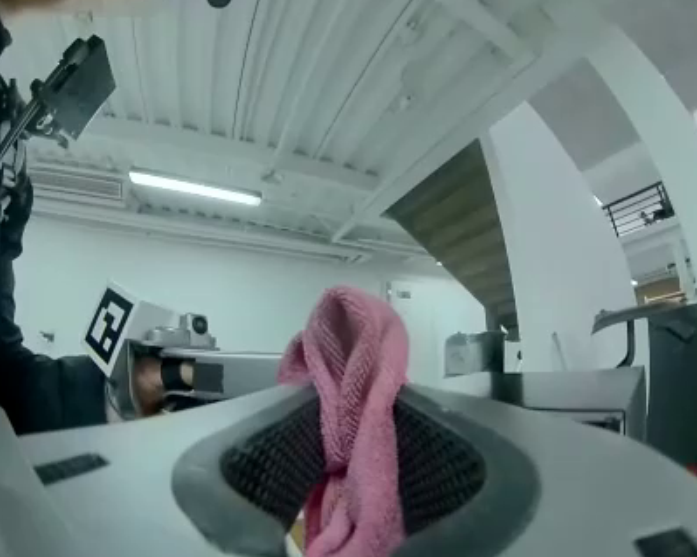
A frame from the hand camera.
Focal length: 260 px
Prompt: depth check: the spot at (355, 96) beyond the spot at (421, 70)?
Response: Yep

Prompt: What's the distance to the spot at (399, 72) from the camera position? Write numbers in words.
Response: One hundred forty-two centimetres

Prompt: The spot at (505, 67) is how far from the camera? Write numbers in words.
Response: One hundred ten centimetres

